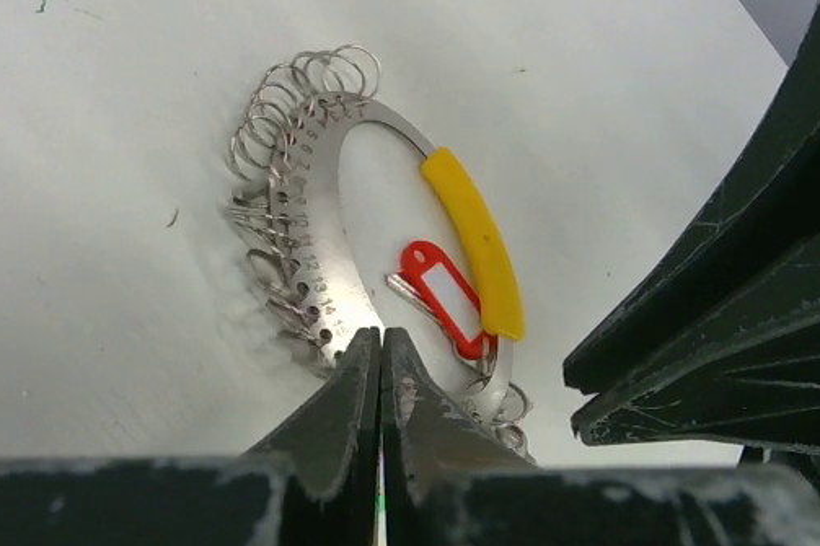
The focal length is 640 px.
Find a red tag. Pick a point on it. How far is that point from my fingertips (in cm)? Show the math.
Where the fingertips would meet: at (381, 341), depth ~ 14.9 cm
Red tag: at (426, 268), depth ~ 23.2 cm
Ahead = object depth - fingertip depth = 23.2 - 14.9 = 8.3 cm
Right of the fingertips ~ 1.5 cm
Down from the fingertips ~ -1.6 cm
Distance = sqrt(ahead**2 + right**2 + down**2) = sqrt(8.3**2 + 1.5**2 + (-1.6)**2) = 8.6 cm
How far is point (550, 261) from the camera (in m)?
0.272
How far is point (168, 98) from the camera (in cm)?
20.4
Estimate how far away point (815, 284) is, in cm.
11.8
